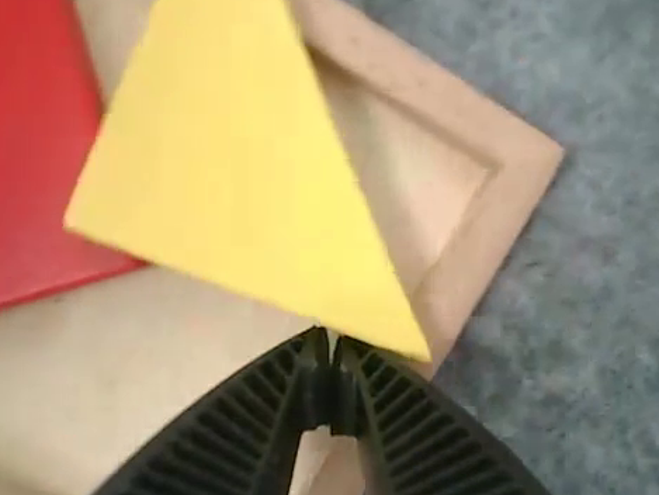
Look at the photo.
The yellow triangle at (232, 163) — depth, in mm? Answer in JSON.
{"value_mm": 122}

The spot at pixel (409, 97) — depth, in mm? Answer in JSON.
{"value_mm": 125}

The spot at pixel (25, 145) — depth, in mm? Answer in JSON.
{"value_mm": 125}

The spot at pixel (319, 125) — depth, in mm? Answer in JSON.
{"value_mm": 121}

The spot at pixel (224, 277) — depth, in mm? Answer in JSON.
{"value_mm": 122}

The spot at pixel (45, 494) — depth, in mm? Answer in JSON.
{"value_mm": 132}

